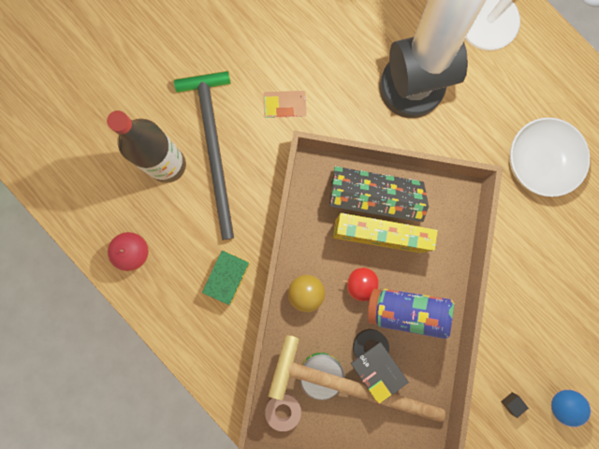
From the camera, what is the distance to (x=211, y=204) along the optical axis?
1.019 metres

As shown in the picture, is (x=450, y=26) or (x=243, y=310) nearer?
(x=450, y=26)

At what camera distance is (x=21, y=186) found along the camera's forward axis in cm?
101.4

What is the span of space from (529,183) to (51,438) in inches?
67.92

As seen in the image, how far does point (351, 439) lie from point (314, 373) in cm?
17.5

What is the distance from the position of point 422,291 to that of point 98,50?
813 millimetres

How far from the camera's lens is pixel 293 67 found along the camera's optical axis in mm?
1048

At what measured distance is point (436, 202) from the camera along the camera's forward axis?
1027 millimetres

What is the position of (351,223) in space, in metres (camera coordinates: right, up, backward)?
(0.094, 0.003, -0.926)

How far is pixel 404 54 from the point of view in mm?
874

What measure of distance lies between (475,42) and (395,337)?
620 millimetres

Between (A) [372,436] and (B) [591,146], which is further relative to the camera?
(B) [591,146]

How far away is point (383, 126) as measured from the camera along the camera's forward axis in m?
1.042

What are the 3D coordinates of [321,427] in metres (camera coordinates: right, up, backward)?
(0.042, -0.389, -0.983)

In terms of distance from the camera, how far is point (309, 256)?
101.2 centimetres

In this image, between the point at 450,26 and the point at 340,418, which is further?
the point at 340,418

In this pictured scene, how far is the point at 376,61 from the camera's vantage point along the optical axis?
105.4 cm
